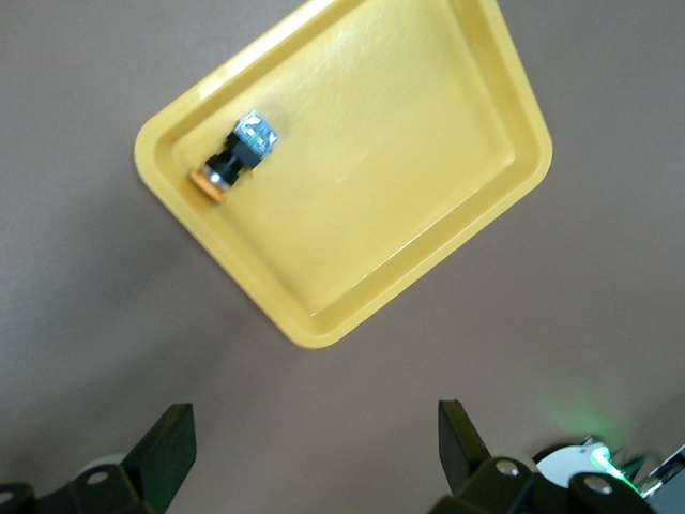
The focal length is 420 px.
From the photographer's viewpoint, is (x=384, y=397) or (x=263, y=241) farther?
(x=384, y=397)

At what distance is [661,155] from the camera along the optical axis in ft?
1.63

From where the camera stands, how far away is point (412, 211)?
432 mm

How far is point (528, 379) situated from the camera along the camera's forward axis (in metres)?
0.56

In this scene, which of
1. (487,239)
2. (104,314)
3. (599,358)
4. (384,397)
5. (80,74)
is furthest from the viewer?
(599,358)

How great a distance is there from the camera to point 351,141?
15.43 inches

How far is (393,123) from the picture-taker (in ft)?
1.30

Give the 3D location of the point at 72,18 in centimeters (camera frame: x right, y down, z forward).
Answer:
(-20.3, -17.9, 30.5)

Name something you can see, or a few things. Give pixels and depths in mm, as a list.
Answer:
- yellow tray (353, 161): 398 mm

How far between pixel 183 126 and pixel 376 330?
0.28m

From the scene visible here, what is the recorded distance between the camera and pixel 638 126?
1.551ft

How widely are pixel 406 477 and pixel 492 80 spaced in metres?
0.50

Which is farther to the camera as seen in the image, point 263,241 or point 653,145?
point 653,145

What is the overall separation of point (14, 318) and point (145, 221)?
142 mm

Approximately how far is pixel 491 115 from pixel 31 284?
0.46 m

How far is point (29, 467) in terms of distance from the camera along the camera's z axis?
407 mm

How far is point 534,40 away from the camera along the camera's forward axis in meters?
0.41

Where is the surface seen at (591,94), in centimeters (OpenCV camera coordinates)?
(26.6, -17.7, 44.3)
